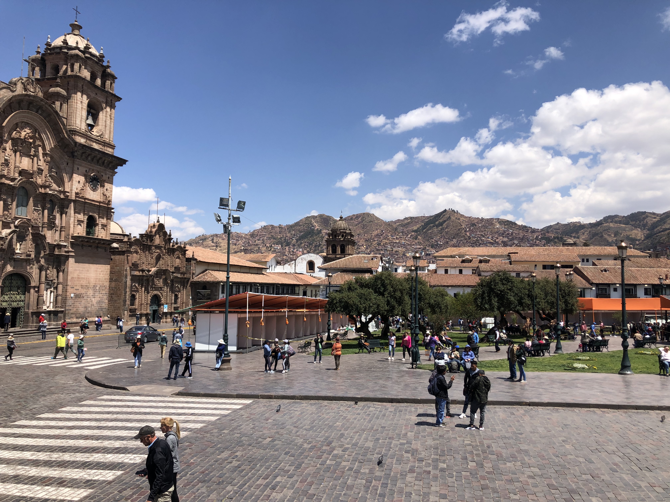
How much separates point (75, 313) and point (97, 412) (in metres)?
35.3

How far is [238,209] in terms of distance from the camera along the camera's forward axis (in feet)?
72.1

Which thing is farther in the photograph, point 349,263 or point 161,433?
point 349,263

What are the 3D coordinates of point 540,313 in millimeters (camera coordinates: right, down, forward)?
(21553, 6495, 46531)

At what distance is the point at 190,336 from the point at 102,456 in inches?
1086

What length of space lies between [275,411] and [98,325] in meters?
36.0

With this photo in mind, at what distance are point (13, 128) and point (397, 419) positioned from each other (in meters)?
40.4

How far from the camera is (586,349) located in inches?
1022

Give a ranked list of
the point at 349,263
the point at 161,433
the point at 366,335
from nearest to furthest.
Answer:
the point at 161,433 → the point at 366,335 → the point at 349,263

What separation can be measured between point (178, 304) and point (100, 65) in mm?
28940

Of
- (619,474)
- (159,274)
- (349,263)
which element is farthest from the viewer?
(349,263)

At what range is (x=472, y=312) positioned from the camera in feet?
130

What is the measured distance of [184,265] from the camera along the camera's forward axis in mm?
59219

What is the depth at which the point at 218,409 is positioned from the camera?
12484mm

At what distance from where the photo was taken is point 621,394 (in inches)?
547

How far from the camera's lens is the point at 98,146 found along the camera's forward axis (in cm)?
4609

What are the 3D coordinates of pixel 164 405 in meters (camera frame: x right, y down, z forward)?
(-4.96, 4.50, 12.93)

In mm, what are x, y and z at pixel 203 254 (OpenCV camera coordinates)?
(-19577, 458, 66188)

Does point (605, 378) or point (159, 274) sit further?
point (159, 274)

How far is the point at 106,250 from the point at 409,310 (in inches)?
1288

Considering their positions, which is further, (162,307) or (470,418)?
(162,307)

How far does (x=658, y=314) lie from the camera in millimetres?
51125

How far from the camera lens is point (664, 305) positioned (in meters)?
38.4
